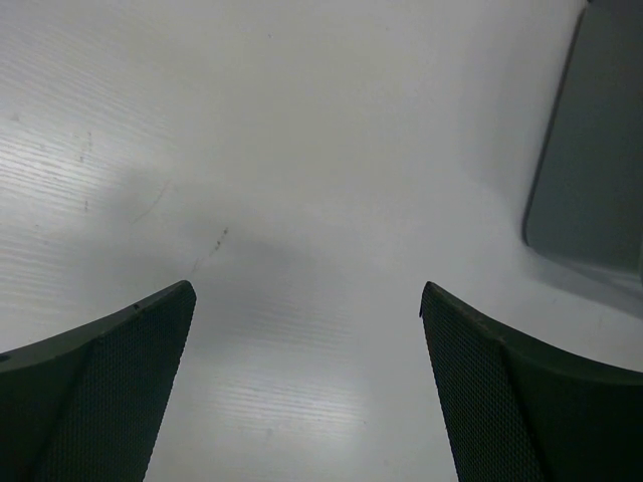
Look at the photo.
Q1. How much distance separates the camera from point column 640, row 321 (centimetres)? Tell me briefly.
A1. Maybe 60.2cm.

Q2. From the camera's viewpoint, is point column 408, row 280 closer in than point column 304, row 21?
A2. no

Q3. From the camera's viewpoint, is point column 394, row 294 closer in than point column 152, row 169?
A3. no

